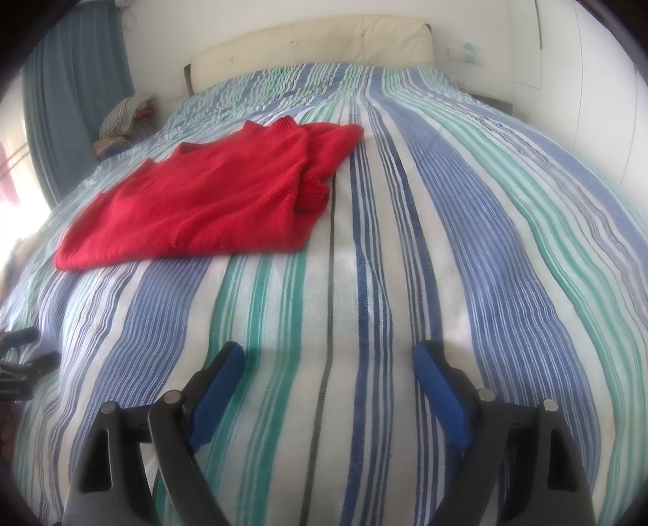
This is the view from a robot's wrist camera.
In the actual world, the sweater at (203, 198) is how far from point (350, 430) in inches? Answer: 7.4
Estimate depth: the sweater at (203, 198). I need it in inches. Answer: 6.9
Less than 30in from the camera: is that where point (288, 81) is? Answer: No.
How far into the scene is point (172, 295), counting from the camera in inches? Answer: 4.9
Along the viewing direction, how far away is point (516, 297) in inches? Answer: 3.6
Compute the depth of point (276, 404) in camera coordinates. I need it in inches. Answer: 3.1
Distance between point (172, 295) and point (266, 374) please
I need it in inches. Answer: 3.1
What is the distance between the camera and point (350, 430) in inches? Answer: 2.7
